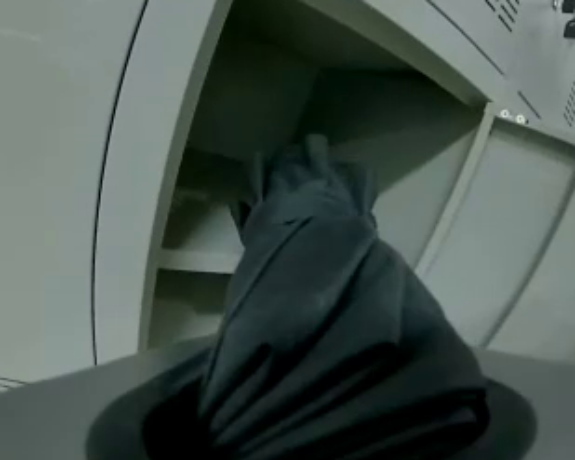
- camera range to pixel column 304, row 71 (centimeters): 50.3
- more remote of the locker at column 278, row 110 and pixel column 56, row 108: locker at column 278, row 110
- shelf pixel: column 198, row 256
